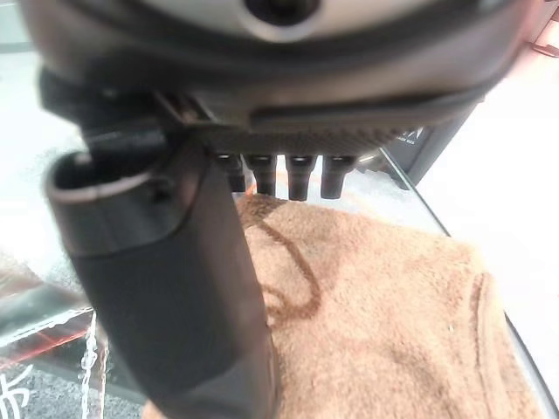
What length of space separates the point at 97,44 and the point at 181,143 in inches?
0.78

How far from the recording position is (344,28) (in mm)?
45

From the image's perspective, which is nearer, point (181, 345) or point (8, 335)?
point (181, 345)

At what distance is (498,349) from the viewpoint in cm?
15.8

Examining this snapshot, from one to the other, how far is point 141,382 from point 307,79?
0.248 feet

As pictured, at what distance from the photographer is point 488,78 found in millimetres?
52

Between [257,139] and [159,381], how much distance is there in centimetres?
6.4

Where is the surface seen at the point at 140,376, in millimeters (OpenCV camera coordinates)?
(-32, 36, 60)

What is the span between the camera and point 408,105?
0.181ft

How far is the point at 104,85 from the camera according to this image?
49mm

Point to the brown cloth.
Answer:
(384, 323)

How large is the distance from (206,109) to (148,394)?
0.068m

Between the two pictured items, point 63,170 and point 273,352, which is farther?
point 273,352

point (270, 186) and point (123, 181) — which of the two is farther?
point (270, 186)

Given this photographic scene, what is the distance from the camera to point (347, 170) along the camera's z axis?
0.115 metres

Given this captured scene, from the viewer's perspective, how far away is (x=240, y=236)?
69 millimetres

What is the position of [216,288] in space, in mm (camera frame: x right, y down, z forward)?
(-15, 16, 61)

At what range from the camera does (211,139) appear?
65mm
